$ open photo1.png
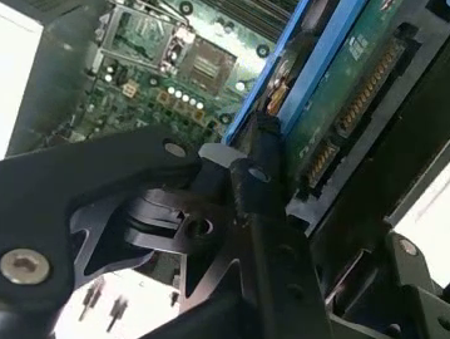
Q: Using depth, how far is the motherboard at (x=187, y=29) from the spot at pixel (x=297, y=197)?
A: 34.4 centimeters
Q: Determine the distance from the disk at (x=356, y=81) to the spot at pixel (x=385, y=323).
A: 5.5 centimeters
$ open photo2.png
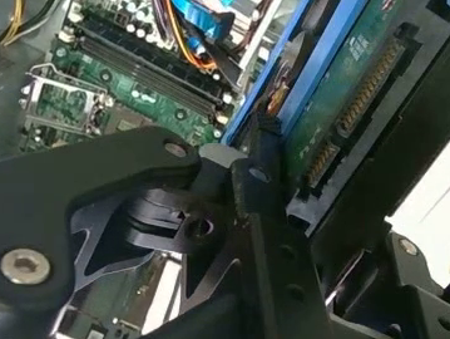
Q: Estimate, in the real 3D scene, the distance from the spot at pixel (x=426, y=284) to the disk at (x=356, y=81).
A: 5.0 centimeters
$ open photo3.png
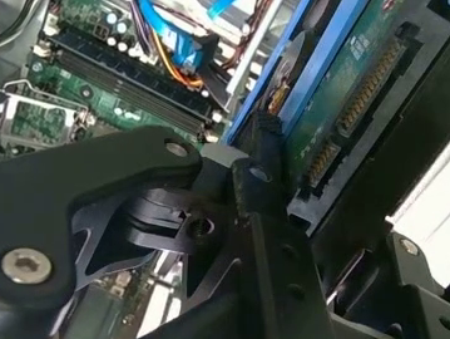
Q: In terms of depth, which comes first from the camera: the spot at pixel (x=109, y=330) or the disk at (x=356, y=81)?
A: The disk at (x=356, y=81)
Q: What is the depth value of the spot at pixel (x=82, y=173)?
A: 9.0 centimeters
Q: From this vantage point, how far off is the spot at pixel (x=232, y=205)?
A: 11.2 centimeters
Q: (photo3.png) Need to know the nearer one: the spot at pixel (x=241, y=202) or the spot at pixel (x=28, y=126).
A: The spot at pixel (x=241, y=202)
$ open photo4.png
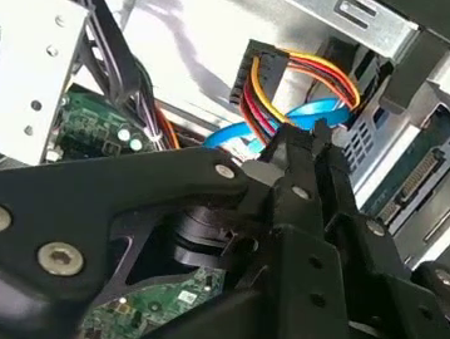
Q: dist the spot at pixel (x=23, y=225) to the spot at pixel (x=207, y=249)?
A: 4.4 centimeters
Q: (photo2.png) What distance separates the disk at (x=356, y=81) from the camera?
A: 11.6 centimeters
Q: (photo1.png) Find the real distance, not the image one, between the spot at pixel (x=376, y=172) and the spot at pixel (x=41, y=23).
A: 26.2 centimeters
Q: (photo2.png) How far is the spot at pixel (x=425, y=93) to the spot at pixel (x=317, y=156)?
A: 2.9 centimeters
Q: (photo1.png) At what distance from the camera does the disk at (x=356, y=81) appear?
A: 11.5 centimeters
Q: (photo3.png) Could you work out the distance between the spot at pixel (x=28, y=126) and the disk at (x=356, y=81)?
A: 39.9 centimeters
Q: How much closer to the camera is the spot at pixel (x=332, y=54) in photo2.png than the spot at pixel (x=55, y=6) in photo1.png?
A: 20.6 centimeters
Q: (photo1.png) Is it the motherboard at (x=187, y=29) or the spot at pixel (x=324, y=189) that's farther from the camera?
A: The motherboard at (x=187, y=29)
